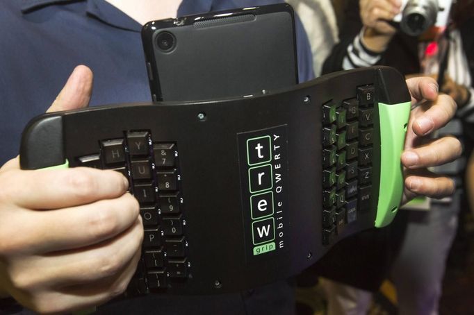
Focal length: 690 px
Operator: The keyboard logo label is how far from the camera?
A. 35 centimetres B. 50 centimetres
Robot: B.
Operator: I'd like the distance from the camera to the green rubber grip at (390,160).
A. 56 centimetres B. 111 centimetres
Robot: A.
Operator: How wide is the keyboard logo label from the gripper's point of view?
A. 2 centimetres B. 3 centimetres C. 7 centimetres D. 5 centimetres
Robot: B.
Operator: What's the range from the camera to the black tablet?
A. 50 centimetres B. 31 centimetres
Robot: A.
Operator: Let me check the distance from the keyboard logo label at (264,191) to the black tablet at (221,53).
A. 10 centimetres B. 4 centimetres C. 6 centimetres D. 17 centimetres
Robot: A.
